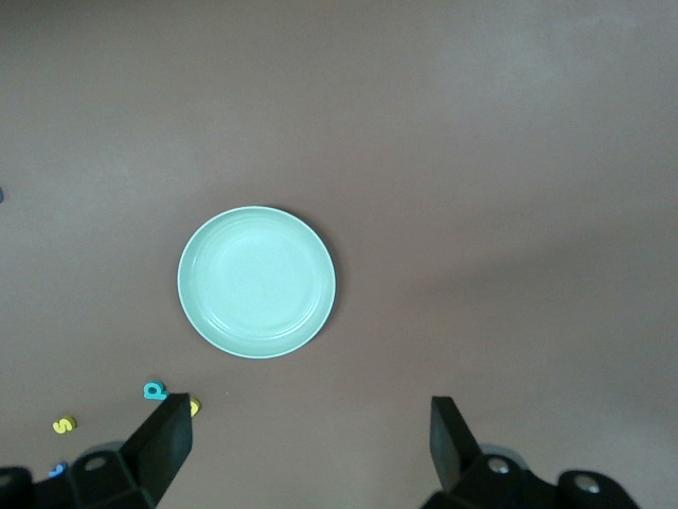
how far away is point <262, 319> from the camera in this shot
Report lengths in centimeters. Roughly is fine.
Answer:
55 cm
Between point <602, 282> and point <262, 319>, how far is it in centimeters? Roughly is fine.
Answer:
46 cm
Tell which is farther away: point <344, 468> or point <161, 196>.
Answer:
point <344, 468>
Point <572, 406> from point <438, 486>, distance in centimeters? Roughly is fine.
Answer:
23 cm
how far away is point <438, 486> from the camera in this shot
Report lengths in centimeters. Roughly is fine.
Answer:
61 cm
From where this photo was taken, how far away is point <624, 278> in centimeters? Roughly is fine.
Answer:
55 cm
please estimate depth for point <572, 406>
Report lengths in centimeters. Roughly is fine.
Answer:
59 cm
